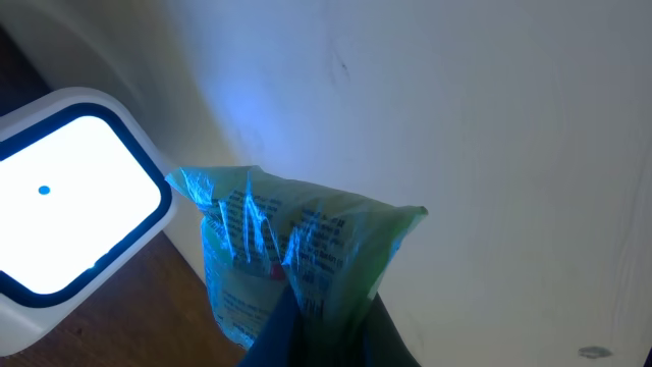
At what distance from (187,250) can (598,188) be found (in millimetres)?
315

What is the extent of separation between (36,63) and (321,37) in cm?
19.9

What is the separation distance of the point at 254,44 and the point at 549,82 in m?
0.15

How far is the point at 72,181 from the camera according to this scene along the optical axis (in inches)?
6.34

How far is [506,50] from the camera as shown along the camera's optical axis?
0.15 m

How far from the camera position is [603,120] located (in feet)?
0.50

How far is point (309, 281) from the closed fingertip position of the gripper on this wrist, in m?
0.02

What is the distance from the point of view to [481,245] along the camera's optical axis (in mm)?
217

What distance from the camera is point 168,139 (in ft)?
0.77

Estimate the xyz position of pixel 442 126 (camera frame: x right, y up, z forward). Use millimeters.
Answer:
(64, 30, 176)

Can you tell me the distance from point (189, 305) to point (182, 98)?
0.21m

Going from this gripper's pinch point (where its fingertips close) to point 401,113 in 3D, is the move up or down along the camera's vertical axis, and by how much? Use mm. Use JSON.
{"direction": "up", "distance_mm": 72}

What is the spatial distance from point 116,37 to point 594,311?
1.168ft

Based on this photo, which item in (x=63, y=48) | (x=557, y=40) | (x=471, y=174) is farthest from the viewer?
(x=63, y=48)

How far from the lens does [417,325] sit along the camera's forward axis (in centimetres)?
29.2

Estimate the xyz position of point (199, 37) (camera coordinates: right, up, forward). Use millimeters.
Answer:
(-70, 81, 185)

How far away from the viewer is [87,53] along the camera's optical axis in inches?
8.22

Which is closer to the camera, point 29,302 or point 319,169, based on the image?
point 29,302

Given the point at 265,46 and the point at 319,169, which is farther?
the point at 319,169

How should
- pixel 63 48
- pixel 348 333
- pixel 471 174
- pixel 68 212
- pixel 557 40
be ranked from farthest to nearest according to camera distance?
pixel 63 48
pixel 471 174
pixel 68 212
pixel 557 40
pixel 348 333

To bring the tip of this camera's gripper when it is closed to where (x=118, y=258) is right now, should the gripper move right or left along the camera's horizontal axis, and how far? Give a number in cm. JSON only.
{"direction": "left", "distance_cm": 11.2}

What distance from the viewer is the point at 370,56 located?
16.6cm

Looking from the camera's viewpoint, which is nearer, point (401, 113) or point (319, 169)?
point (401, 113)

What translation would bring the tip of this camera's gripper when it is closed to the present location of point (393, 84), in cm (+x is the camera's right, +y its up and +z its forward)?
(3.7, 8.6, 7.6)

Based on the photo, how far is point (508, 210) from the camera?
7.67 inches

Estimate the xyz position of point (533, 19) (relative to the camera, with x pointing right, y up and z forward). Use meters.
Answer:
(0.088, 0.068, 0.137)

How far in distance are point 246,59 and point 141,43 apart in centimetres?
6.8
